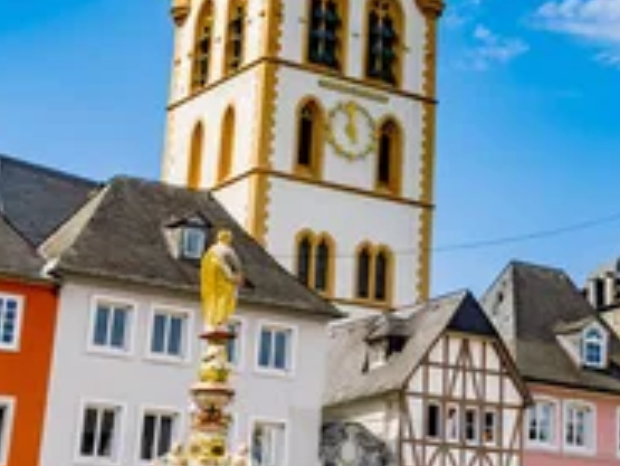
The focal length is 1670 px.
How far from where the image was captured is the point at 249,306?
43.2 metres

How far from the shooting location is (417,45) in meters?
72.0

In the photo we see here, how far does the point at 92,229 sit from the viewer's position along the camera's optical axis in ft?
143

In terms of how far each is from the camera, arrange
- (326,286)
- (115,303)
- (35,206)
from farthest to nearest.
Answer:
(326,286) > (35,206) > (115,303)

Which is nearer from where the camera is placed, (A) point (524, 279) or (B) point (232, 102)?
(A) point (524, 279)

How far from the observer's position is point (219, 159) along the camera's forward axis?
68.8 meters

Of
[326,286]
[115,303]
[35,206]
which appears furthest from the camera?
[326,286]

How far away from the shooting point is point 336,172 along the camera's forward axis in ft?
220

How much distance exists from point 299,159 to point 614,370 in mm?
21010

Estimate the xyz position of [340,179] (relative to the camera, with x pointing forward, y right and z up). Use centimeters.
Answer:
(6686, 121, 213)

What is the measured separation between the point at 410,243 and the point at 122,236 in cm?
2537

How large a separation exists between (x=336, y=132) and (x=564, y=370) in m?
22.5

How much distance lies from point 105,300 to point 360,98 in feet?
93.5

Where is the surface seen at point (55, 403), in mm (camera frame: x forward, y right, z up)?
(40663, -5862, -3961)

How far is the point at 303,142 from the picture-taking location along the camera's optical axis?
66726 millimetres

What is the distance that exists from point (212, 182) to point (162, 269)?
25.6 meters

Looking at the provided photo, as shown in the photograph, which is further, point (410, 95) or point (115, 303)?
point (410, 95)

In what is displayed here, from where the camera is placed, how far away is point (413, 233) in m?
68.0

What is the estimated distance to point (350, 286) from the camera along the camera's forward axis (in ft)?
216

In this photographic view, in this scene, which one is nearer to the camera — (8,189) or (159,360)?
(159,360)

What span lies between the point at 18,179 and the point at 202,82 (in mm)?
21948

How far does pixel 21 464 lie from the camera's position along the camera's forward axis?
39.9 metres

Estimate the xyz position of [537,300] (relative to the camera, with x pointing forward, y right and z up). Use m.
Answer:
(50.49, 6.89, -2.06)
